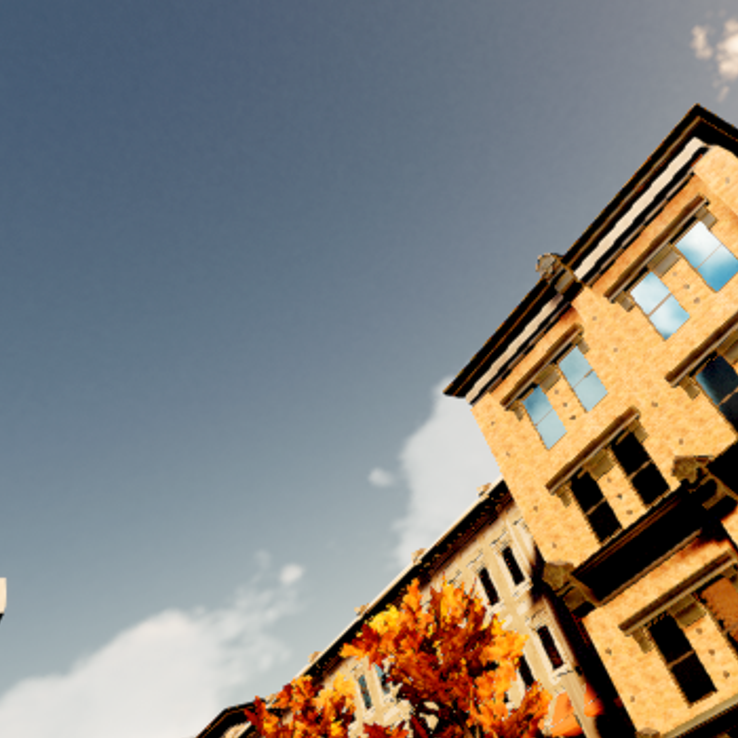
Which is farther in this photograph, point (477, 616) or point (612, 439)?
point (477, 616)

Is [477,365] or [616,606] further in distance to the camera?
[477,365]

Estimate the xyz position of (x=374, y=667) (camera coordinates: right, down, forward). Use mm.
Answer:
(504, 13418, 32916)

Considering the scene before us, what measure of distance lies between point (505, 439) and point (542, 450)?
1375 millimetres

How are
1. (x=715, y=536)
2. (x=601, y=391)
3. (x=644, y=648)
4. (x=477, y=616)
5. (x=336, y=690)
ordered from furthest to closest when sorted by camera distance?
1. (x=336, y=690)
2. (x=477, y=616)
3. (x=601, y=391)
4. (x=644, y=648)
5. (x=715, y=536)

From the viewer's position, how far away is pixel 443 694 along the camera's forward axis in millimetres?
19196

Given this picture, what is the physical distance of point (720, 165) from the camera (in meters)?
15.5

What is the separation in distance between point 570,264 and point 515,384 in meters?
4.13

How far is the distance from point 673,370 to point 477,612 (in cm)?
875

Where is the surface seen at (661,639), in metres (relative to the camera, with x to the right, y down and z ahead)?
(7.29, 6.60, 16.85)

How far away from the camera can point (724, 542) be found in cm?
1547

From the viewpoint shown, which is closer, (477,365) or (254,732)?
(477,365)

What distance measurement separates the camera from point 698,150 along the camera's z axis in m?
16.0

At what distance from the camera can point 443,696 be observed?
757 inches

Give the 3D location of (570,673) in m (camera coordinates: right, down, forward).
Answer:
(6.80, 9.93, 23.05)

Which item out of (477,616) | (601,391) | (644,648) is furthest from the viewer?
(477,616)

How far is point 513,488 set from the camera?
20.6 meters

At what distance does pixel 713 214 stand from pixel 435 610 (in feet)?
45.1

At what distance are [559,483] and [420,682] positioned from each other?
6503 millimetres

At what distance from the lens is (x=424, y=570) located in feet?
98.8

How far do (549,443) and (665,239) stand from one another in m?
6.86

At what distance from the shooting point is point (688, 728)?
15.6m

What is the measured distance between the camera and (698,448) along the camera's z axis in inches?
622
